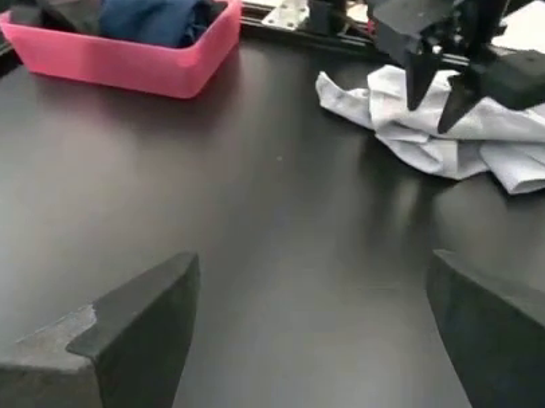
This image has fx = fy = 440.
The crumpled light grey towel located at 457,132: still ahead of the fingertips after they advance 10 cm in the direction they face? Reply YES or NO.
YES.
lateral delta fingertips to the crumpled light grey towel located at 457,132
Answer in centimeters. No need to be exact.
16 right
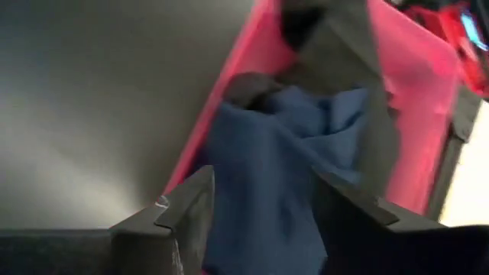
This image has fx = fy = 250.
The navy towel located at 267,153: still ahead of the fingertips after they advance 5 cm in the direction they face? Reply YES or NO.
NO.
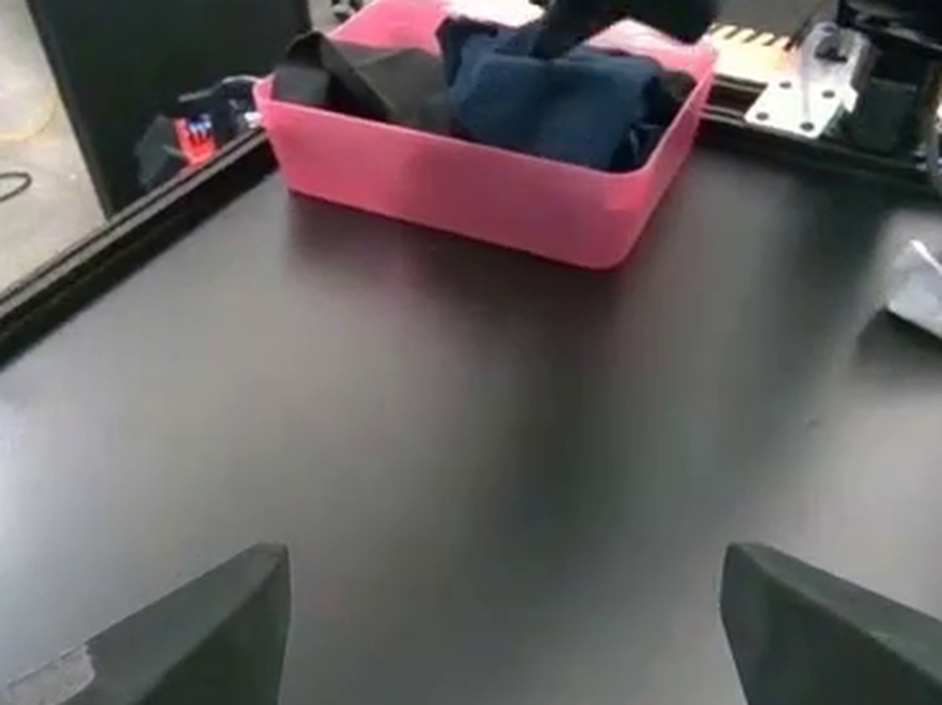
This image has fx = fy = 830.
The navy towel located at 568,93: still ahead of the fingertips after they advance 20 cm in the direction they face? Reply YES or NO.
YES.
